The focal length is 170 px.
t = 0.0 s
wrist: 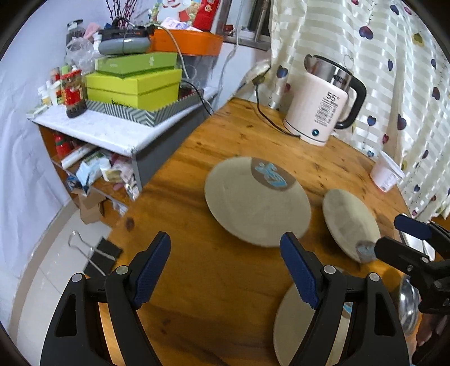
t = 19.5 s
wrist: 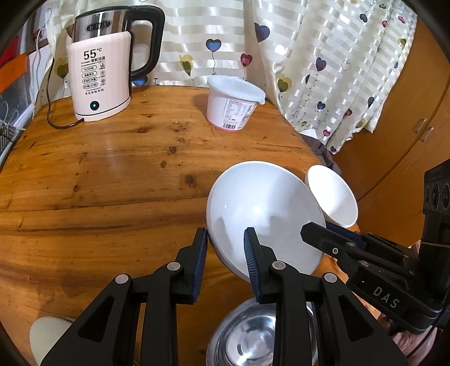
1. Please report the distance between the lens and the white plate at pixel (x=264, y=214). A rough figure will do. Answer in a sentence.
It's roughly 7 inches from the lens.
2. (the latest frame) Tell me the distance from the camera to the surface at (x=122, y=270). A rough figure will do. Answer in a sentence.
I'd say 6 inches.
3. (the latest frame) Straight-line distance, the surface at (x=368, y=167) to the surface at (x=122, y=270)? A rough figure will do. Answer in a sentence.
It's about 42 inches.
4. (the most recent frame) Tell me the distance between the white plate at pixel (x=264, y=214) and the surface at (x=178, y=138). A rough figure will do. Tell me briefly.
roughly 8 inches
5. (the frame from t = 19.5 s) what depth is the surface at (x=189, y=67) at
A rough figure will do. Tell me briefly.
Estimated at 17 inches.
